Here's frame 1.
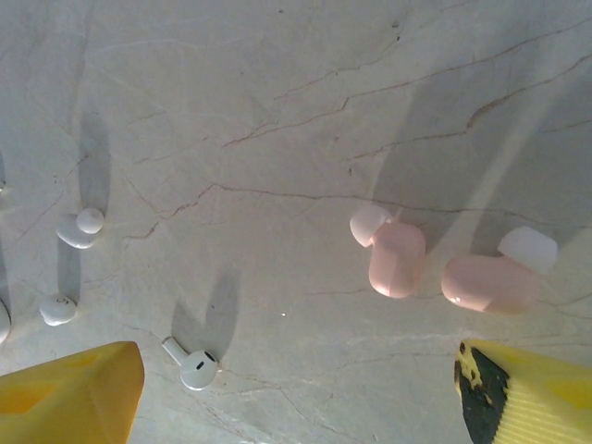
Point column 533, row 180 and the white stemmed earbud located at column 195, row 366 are 6 inches apart.
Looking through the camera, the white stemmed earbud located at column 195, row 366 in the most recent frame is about 6 inches away.
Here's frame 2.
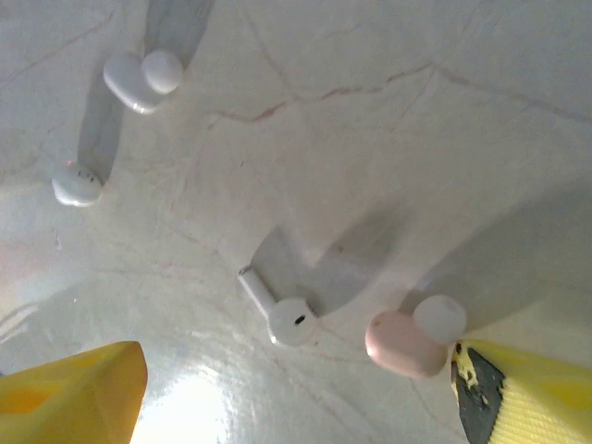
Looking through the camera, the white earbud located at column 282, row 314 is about 5 inches away.
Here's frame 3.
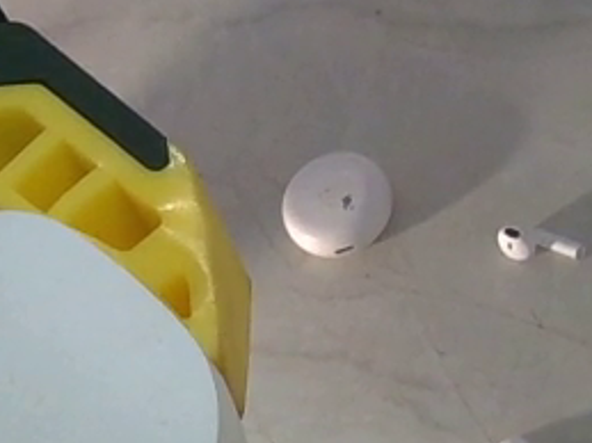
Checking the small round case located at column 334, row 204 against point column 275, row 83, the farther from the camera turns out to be point column 275, row 83.
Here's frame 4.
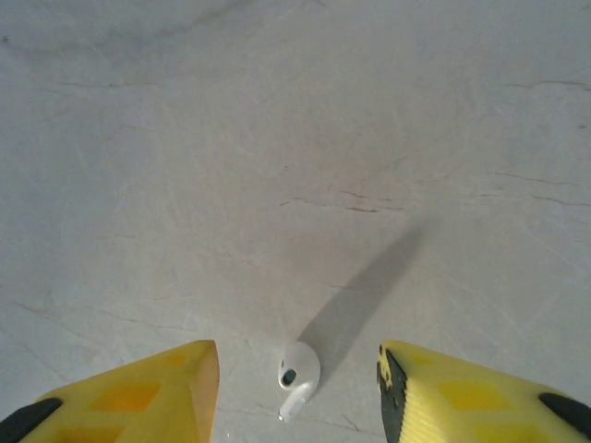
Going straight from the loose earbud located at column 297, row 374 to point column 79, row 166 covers 4 inches.
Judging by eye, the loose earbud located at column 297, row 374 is 5 inches from the camera.
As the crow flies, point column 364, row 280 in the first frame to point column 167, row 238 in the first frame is 4 inches.
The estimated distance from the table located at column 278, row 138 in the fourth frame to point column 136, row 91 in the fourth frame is 2 inches.
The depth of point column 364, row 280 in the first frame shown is 5 inches.
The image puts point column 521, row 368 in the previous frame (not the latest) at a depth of 13 inches.
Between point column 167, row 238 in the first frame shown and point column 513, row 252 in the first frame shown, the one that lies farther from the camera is point column 167, row 238 in the first frame shown.
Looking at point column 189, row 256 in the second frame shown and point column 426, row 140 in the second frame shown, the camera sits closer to point column 426, row 140 in the second frame shown.
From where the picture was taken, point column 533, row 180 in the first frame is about 3 inches away.
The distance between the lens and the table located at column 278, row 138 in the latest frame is 5 inches.
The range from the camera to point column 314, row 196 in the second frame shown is 4 inches.
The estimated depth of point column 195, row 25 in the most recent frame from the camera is 5 inches.
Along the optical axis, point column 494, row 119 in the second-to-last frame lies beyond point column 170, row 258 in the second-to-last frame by 11 inches.
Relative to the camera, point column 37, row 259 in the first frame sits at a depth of 9 inches.
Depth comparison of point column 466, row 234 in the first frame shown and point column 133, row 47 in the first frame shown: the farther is point column 133, row 47 in the first frame shown.
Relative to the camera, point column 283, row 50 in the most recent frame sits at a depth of 5 inches.
